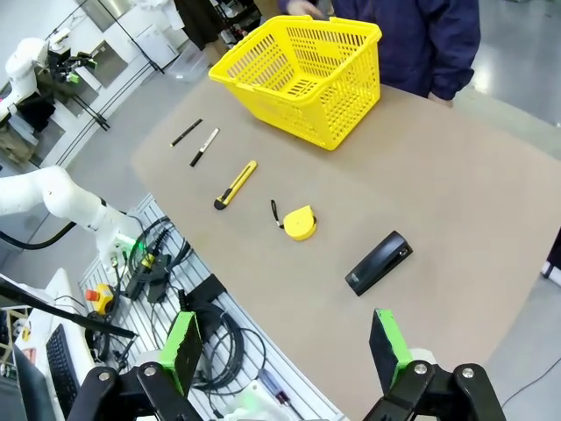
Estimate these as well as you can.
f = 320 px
If I exchange the positions of the black stapler and the tape measure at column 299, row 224, which way does the tape measure travel in this photo, left or right?
right
In the sentence 'the yellow basket at column 304, row 74 is ___ than the black stapler', which word makes the sentence false, smaller or bigger?
smaller
Which direction, right or left, would the tape measure need to go to end up on the other side of the black stapler as seen by the camera?
right
On a crowded shelf, which would be harder to squeeze into a gap, the yellow basket at column 304, row 74 or the black stapler?
the yellow basket
